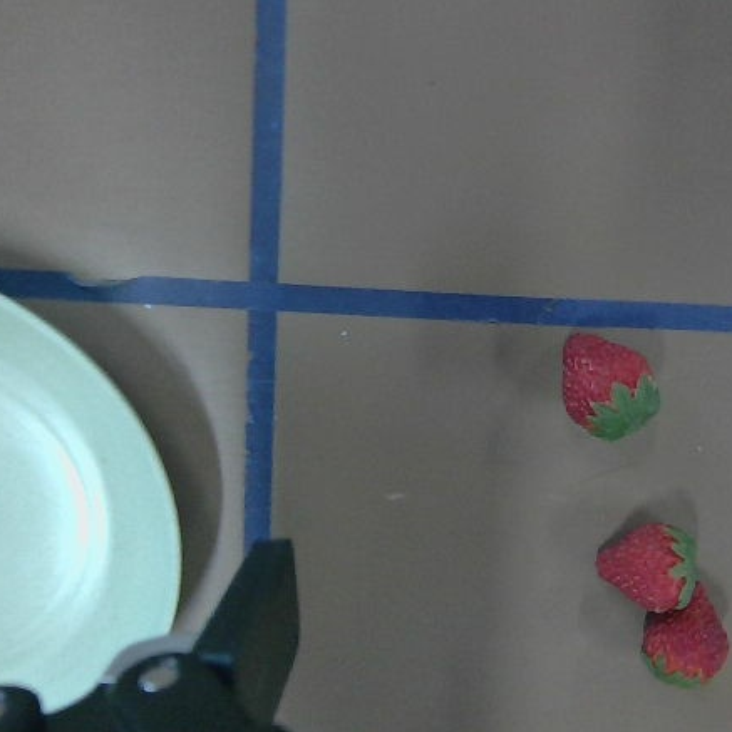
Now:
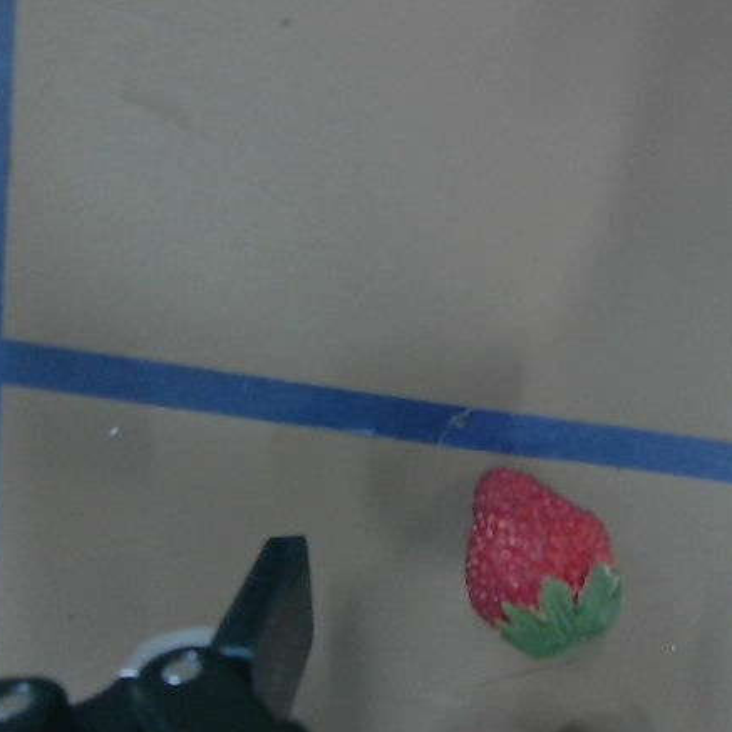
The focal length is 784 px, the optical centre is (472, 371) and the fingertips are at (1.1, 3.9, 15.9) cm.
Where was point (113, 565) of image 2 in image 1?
[344, 420]
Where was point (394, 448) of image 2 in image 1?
[511, 328]
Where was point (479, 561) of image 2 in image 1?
[572, 385]
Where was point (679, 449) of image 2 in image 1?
[687, 313]
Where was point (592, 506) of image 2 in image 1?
[636, 354]
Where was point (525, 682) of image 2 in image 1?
[606, 478]
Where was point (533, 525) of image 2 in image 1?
[602, 358]
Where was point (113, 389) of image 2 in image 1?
[342, 308]
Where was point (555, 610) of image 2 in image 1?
[621, 403]
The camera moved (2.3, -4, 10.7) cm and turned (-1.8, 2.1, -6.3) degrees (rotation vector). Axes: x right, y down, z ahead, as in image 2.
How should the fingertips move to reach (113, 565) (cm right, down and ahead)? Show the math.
In image 1: (344, 420)
Lens distortion: small
With the camera's turn undone = (344, 420) rotated by (1.8, -2.1, 6.3) degrees = (311, 380)
Disparity in x = 311 - 113 = 198 px
Pixels from centre = 311 - 472 = -161 px
Depth = (focal length × move right - pixels from centre × move ahead) / disparity = (784 × 2.3 - (-161) × 10.7) / 198 = (1803.2 - (-1722.7)) / 198 = 3525.9 / 198 = 17.8 cm
Right of the camera = (x - centre x) × depth / focal length = (113 - 472) × 17.8 / 784 = -8.2 cm
Down from the camera = (y - centre y) × depth / focal length = (565 - 371) × 17.8 / 784 = 4.4 cm
From the fingertips = (right, down, depth) - fingertips = (-8.2, 4.4, 17.8) - (1.1, 3.9, 15.9) = (-9.3, 0.5, 1.9) cm
Between the fingers? no
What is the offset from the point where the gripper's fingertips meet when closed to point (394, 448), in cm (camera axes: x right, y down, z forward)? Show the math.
In image 1: (511, 328)
Lens distortion: small
With the camera's turn undone = (511, 328) rotated by (1.8, -2.1, 6.3) degrees = (488, 306)
Disparity in y = 306 - 448 = -142 px
Pixels from centre = 306 - 371 = -65 px
Depth = (focal length × move down - pixels from centre × move ahead) / disparity = (784 × (-4) - (-65) × 10.7) / (-142) = (-3136 - (-695.5)) / (-142) = -2440.5 / (-142) = 17.2 cm
Right of the camera = (x - centre x) × depth / focal length = (394 - 472) × 17.2 / 784 = -1.7 cm
Down from the camera = (y - centre y) × depth / focal length = (448 - 371) × 17.2 / 784 = 1.7 cm
From the fingertips = (right, down, depth) - fingertips = (-1.7, 1.7, 17.2) - (1.1, 3.9, 15.9) = (-2.8, -2.2, 1.3) cm
Between the fingers? no
